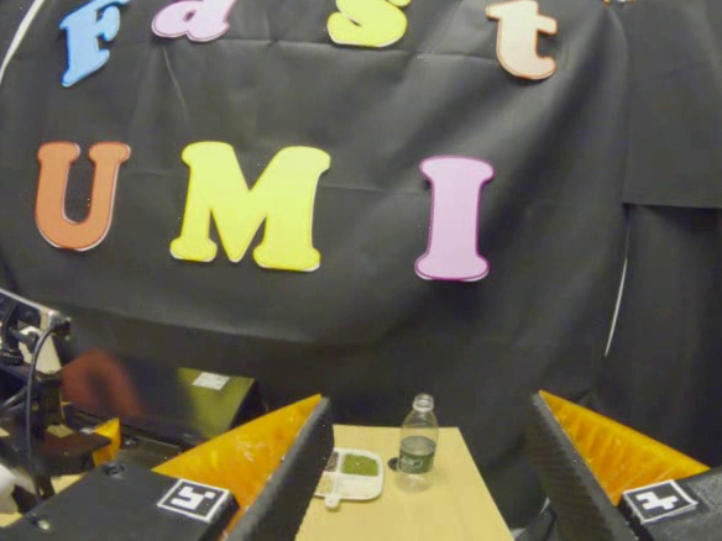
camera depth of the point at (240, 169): 33 inches.
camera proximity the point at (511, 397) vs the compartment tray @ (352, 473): The compartment tray @ (352, 473).
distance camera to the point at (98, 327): 31 inches.
